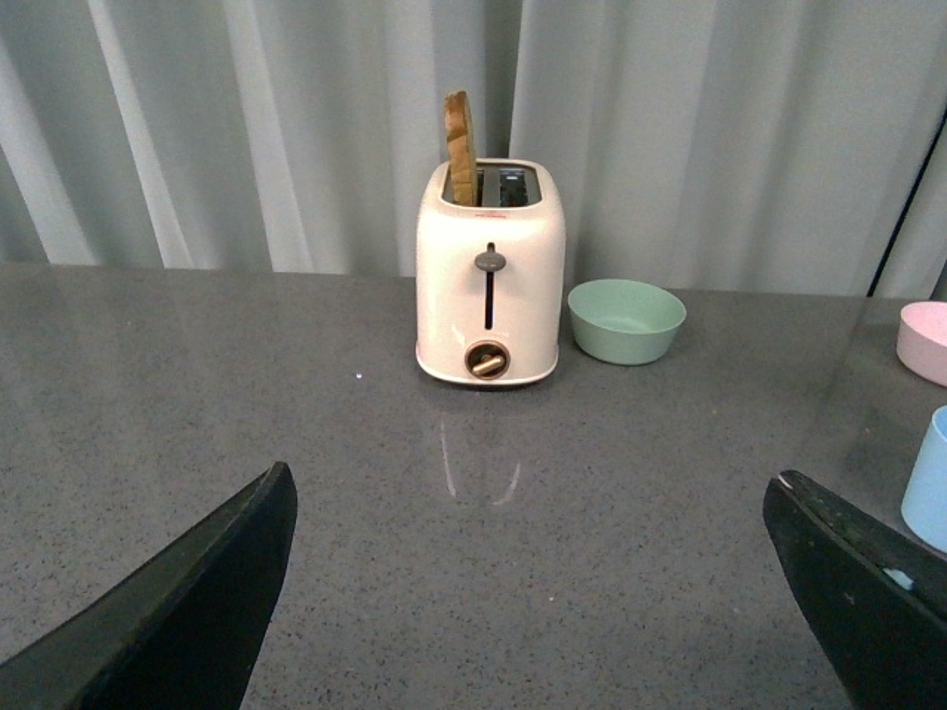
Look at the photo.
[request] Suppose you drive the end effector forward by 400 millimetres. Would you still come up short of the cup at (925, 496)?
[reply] Nope.
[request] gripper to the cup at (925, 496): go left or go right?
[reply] Right.
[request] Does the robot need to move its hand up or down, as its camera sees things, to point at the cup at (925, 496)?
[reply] Down.
